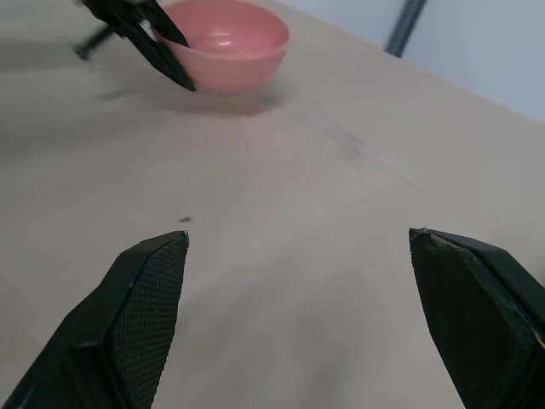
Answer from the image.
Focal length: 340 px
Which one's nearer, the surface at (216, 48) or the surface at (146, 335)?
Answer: the surface at (146, 335)
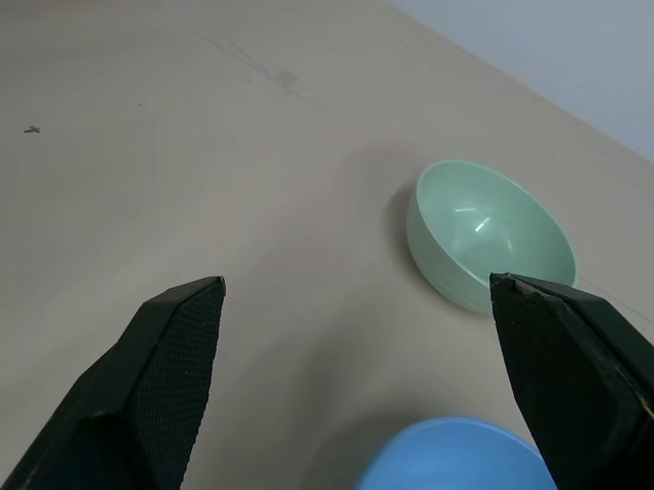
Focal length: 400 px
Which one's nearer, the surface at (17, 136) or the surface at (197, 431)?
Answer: the surface at (197, 431)
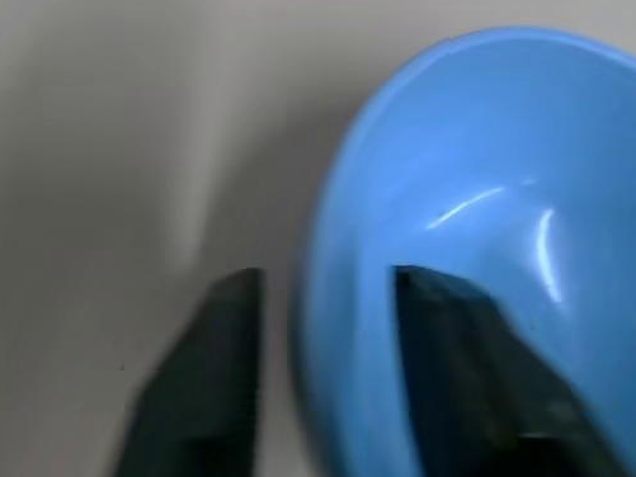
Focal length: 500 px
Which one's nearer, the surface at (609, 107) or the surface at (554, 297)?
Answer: the surface at (609, 107)
